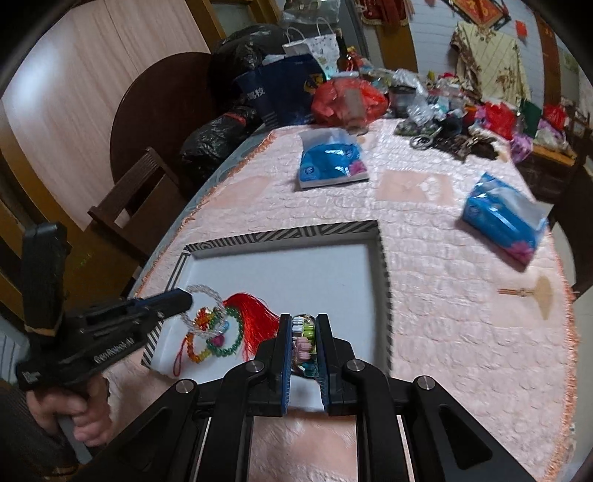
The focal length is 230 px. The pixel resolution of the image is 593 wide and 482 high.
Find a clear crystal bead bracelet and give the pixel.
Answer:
(204, 291)

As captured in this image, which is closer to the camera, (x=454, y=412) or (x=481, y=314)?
(x=454, y=412)

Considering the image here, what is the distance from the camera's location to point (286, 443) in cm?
18.7

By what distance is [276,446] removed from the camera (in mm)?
187

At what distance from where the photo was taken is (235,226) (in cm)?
42.7

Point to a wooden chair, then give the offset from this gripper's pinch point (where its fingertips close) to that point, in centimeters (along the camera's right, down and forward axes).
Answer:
(141,193), offset (-64.0, -32.2, 60.9)

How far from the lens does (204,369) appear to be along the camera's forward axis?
0.265 meters

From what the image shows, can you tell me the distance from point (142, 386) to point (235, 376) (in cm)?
35.2

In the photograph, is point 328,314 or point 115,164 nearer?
point 328,314

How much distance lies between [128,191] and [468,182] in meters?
1.032

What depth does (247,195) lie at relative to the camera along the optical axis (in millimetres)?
482

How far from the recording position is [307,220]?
0.378 meters

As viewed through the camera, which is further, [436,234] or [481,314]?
[436,234]

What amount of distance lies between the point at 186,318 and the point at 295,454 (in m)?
0.191

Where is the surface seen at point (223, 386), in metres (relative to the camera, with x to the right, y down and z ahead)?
(-0.024, 0.040, 0.064)

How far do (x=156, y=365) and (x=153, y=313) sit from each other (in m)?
0.203

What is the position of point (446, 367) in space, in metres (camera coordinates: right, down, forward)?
(0.157, 0.110, 0.185)

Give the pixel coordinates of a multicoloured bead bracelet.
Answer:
[304,342]

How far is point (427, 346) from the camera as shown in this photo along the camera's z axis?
20.7 centimetres

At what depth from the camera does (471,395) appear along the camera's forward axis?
0.510ft
